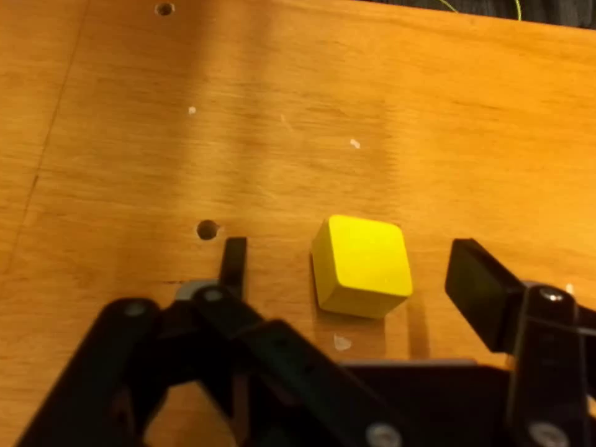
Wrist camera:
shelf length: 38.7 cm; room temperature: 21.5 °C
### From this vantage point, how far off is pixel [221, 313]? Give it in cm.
10.9

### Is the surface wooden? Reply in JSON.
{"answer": "yes"}

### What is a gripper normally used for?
Grasping and holding objects

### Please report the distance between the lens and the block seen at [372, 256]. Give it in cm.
19.8

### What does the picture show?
A yellow block sits on a wooden surface between the black fingers of a gripper.

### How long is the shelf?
The shelf is 38.7 cm long.

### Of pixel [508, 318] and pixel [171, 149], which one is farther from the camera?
pixel [171, 149]

